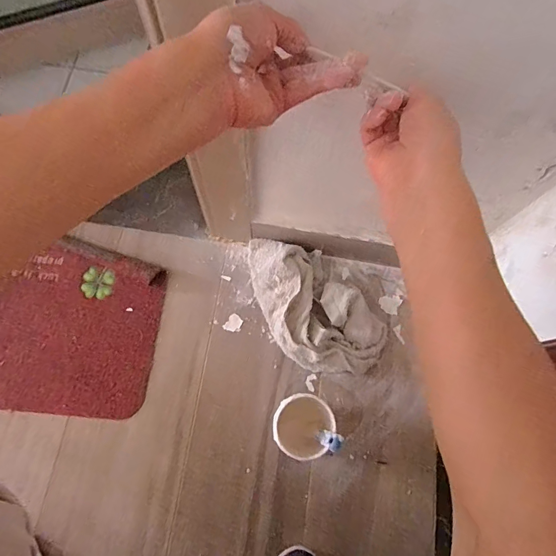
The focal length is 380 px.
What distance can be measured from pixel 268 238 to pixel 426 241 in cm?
43.4

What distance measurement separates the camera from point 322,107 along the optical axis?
0.526 meters

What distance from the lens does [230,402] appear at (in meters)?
0.648

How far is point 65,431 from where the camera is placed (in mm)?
623

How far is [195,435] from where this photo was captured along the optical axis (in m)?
0.625

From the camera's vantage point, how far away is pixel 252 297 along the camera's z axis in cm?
69.9

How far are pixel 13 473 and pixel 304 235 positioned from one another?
589 millimetres

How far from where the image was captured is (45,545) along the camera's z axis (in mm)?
554

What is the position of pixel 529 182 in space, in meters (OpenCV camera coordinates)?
(0.294, -0.112, 0.449)

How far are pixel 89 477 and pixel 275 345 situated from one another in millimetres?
357

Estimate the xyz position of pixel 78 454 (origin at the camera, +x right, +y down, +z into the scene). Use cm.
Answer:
(-31.8, 28.1, 61.1)

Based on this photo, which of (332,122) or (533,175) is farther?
(332,122)

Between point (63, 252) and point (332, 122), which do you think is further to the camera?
point (63, 252)

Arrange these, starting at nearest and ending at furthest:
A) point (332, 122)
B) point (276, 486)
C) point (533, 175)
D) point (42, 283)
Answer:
point (533, 175)
point (332, 122)
point (276, 486)
point (42, 283)

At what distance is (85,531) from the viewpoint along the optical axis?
22.39 inches

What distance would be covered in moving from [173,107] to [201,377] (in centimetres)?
50.4

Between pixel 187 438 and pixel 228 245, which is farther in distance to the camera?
pixel 228 245

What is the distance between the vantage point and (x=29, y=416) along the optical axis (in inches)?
24.62

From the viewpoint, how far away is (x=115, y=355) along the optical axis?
0.662 metres

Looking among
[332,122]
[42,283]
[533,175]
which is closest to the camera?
[533,175]

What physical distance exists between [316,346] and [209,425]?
22.0 cm

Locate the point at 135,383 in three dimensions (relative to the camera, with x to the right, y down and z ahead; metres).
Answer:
(-0.241, 0.178, 0.649)

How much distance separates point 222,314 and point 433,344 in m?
0.470
